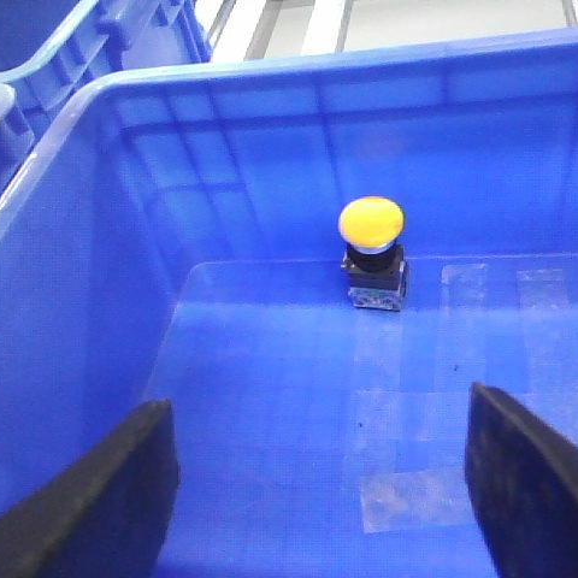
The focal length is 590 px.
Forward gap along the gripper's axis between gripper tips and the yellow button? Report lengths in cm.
~24.5 cm

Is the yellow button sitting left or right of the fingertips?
Right

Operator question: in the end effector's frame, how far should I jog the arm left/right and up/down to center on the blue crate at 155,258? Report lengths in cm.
Left: 11.3 cm, down: 6.5 cm

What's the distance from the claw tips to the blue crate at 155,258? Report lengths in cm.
~32.4 cm

